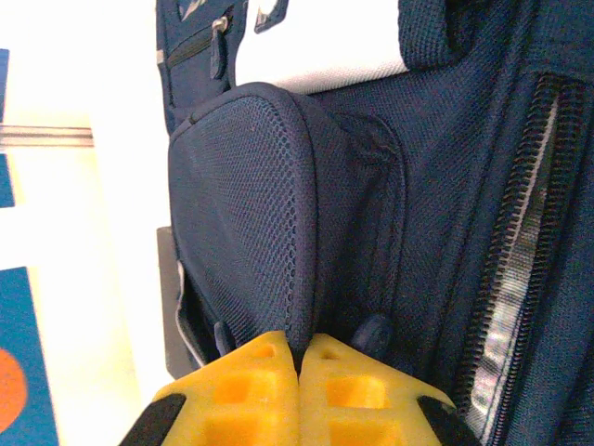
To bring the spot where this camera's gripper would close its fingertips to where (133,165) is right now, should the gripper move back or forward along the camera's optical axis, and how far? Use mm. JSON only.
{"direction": "forward", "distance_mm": 443}

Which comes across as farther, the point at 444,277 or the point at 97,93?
the point at 97,93

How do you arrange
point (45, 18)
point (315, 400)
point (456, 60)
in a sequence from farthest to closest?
point (45, 18) > point (456, 60) > point (315, 400)

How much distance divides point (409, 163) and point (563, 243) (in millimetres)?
40

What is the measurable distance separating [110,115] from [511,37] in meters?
0.620

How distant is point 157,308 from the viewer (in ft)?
1.781

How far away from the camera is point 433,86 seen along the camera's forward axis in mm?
94

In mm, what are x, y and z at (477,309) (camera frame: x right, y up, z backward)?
(46, -22, -92)

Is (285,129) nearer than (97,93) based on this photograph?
Yes

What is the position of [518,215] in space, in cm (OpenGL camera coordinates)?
(5.2, 0.2, -8.5)

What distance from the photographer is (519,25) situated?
0.079 meters

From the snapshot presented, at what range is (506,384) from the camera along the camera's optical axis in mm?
90

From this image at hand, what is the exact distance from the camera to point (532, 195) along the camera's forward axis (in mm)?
83

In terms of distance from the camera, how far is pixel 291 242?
0.090 metres

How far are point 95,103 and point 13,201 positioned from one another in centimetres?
23.1

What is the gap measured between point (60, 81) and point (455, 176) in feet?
2.029

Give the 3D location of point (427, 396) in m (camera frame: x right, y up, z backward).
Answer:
(0.023, -0.030, -0.063)

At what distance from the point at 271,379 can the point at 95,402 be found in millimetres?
780

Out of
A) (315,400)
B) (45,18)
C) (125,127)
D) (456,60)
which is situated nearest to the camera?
(315,400)

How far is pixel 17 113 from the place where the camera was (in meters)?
0.606

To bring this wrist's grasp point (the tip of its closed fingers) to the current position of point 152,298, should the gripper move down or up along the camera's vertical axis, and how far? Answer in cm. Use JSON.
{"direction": "down", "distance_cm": 8.1}

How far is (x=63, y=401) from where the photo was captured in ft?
2.134

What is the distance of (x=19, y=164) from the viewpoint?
0.658 m

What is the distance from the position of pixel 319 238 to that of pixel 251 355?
31 millimetres

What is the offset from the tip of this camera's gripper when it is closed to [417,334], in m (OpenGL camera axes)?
(0.032, 0.003, -0.006)

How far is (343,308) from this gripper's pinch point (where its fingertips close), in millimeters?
17

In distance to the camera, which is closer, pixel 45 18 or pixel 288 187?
pixel 288 187
